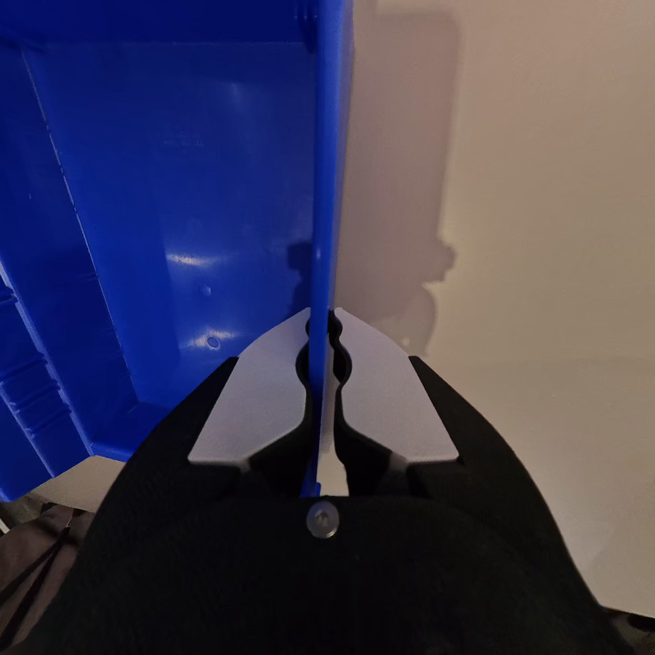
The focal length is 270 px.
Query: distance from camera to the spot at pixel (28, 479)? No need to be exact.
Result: Roughly 20 cm.
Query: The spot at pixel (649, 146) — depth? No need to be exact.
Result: Roughly 12 cm.
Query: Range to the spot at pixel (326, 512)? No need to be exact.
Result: Roughly 5 cm.
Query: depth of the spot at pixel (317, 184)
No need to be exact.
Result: Roughly 8 cm.
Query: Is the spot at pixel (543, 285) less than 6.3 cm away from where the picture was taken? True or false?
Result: False.
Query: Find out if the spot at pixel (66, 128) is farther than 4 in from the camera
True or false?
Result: True.
